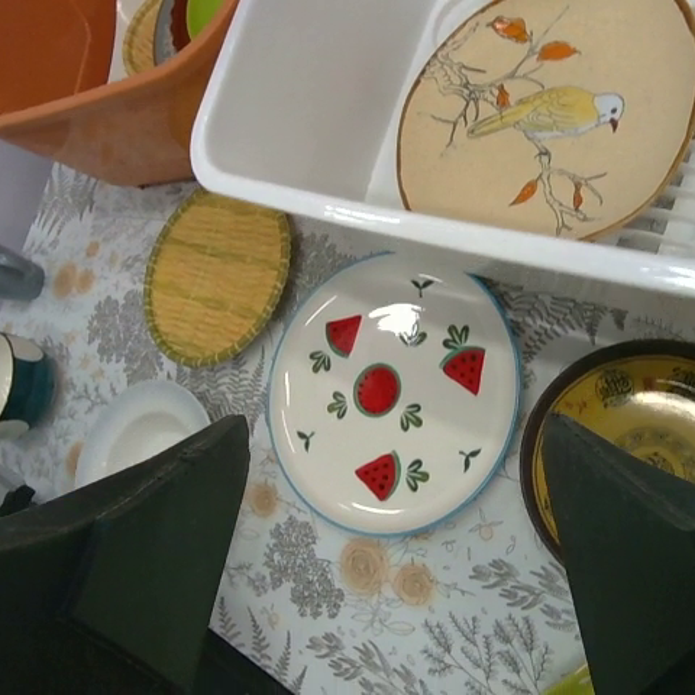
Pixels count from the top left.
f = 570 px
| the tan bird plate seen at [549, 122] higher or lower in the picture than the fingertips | Higher |
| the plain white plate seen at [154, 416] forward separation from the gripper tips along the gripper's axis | 0.200 m |
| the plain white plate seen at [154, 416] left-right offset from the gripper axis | Left 0.219 m |
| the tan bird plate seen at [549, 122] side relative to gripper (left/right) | Right |
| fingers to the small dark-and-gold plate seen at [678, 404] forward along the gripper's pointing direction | 0.110 m |
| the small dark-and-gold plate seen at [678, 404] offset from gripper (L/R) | Right 0.164 m |
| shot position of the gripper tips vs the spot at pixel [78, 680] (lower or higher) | Higher |
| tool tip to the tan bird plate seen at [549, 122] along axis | 0.270 m |
